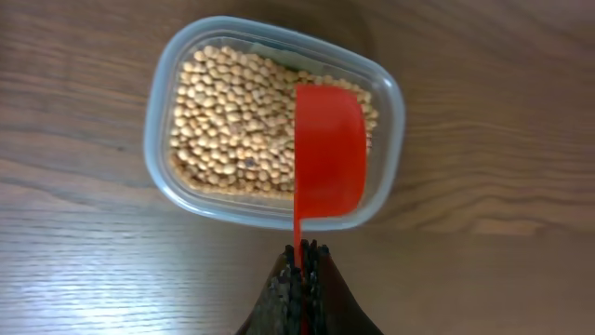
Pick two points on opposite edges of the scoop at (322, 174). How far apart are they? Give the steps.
Real size ~ 2.7 cm
Edge pixels: (296, 174), (365, 175)
Size in the image = sqrt((365 - 296)**2 + (175 - 174)**2) = 69 px
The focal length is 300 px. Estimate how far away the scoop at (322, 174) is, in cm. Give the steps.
Depth = focal length * real size / size in the image = 300 * 2.7 / 69 = 11.7 cm
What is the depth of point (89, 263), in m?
0.225
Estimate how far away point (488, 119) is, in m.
0.329
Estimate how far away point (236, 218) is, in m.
0.184
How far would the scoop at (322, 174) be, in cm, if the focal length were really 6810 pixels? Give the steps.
Depth = focal length * real size / size in the image = 6810 * 2.7 / 69 = 266.5 cm
